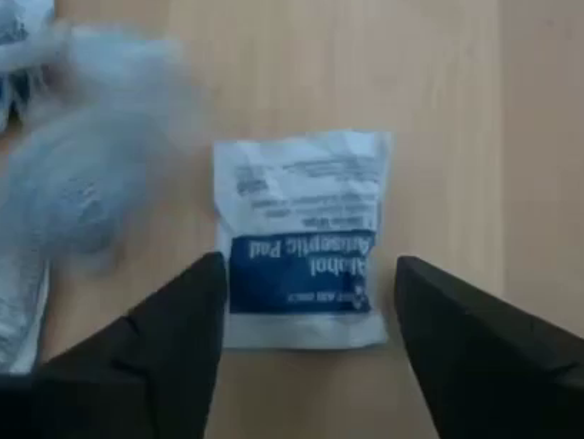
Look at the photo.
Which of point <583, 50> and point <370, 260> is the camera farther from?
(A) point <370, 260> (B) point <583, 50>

B

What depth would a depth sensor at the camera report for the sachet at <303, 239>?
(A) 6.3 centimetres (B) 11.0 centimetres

B

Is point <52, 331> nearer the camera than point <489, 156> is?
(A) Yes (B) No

A

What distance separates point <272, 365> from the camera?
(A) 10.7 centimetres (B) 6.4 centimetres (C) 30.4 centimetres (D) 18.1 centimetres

A

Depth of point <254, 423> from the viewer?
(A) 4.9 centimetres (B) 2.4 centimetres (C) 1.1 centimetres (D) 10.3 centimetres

D

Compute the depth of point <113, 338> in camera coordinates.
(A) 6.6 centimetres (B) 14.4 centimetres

A

